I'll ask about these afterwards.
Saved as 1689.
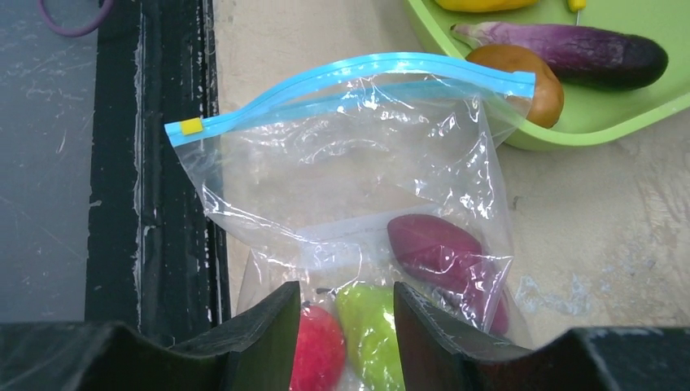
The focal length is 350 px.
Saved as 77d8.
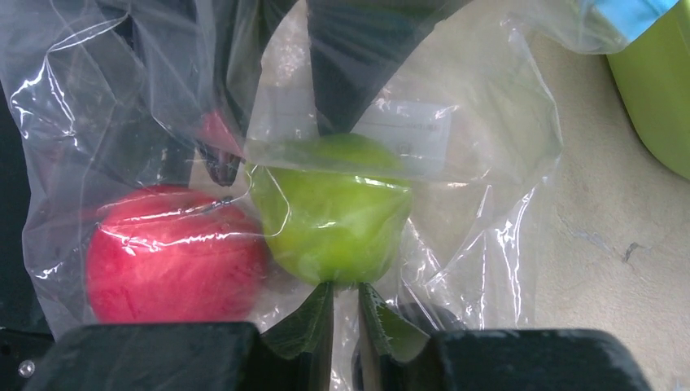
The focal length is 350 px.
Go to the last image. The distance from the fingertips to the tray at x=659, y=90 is 6.4 inches.
